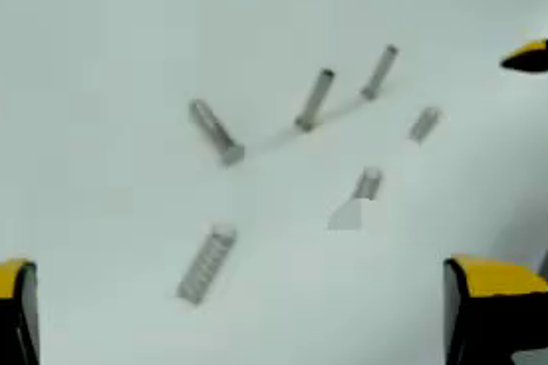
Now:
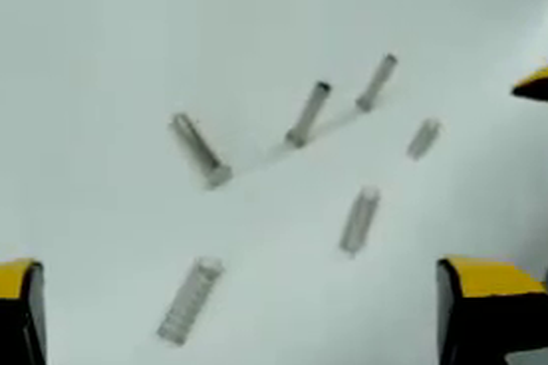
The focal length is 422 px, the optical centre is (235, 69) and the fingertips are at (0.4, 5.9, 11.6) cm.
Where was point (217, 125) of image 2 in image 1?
[229, 110]
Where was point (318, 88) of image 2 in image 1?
[323, 75]
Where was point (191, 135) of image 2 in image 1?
[207, 118]
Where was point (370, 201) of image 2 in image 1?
[373, 180]
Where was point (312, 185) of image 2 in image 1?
[319, 167]
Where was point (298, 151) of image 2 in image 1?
[306, 135]
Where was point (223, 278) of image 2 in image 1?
[237, 246]
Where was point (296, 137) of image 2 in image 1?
[304, 122]
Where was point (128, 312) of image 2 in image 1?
[148, 276]
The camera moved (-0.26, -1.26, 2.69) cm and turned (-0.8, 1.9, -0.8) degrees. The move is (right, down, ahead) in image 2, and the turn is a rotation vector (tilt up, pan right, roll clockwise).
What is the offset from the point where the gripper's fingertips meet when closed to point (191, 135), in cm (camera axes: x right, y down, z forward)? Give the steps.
Same point in image 1: (207, 118)
Lens distortion: small
With the camera's turn undone = (207, 118) rotated by (0.8, -1.9, 0.8) degrees = (192, 112)
Shift in y = 112 - 135 = -23 px
Pixels from centre = 112 - 69 = 43 px
Depth = (focal length · move down - pixels from centre · move ahead) / shift = (422 · (-1.26) - 43 · 2.69) / (-23) = (-531.72 - 115.67) / (-23) = -647.39 / (-23) = 28.1 cm
Right of the camera = (x - centre x) · depth / focal length = (191 - 235) · 28.1 / 422 = -2.9 cm
Down from the camera = (y - centre y) · depth / focal length = (135 - 69) · 28.1 / 422 = 4.4 cm
Offset = (right, down, depth) - fingertips = (-2.9, 4.4, 28.1) - (0.4, 5.9, 11.6) = (-3.3, -1.5, 16.5) cm
Would the fingertips close on that exact spot? no
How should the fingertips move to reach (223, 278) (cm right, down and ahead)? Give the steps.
Same point in image 1: (237, 246)
Lens distortion: too large to triangulate
Depth by eye ≈ 21.9 cm
Right of the camera ≈ -0.7 cm
Down from the camera ≈ 11.9 cm
Offset = (right, down, depth) - fingertips = (-0.7, 11.9, 21.9) - (0.4, 5.9, 11.6) = (-1.1, 6.0, 10.3) cm
Would the fingertips close on that exact spot? no
